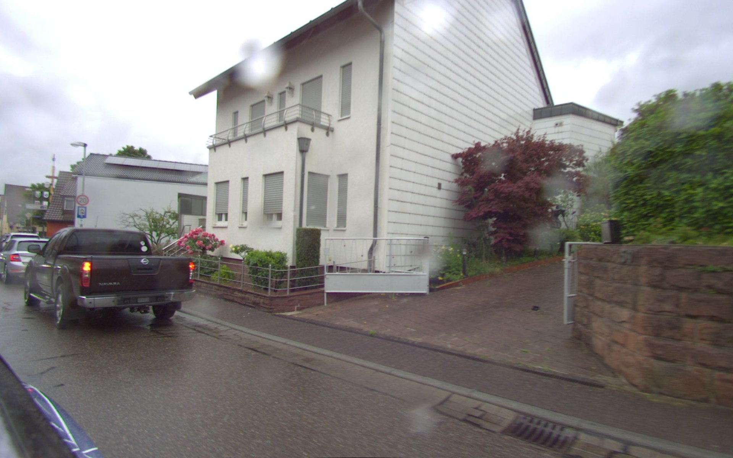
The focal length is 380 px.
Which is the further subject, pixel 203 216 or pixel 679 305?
pixel 203 216

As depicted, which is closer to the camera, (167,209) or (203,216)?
(203,216)

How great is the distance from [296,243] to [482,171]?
17.4 ft

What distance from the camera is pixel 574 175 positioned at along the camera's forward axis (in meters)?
10.7

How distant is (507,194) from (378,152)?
10.9 feet

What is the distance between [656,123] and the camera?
5.40m

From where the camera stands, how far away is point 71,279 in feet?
18.7

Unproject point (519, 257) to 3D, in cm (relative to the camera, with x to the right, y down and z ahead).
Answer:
(470, 87, 1127)

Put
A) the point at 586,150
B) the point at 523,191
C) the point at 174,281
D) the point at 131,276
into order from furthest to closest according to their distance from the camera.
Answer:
the point at 586,150 → the point at 523,191 → the point at 174,281 → the point at 131,276

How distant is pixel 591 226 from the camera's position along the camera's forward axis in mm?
13251

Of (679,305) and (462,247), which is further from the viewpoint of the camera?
(462,247)

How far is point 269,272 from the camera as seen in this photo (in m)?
8.34

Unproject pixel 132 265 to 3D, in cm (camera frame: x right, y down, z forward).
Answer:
(-372, 59, 622)

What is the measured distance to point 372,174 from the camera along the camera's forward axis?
31.5ft

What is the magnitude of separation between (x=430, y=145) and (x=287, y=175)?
3950 mm

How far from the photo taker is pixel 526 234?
10539 millimetres

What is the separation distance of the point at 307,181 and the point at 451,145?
4384 millimetres

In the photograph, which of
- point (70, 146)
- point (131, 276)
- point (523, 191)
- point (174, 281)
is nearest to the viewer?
point (131, 276)

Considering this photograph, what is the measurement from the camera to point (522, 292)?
318 inches

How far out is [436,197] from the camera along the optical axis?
10.7m

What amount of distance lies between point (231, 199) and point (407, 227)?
19.4 ft

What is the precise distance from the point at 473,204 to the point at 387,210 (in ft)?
9.01

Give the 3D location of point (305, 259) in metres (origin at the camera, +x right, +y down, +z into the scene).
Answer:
(-1.29, 0.73, 8.94)
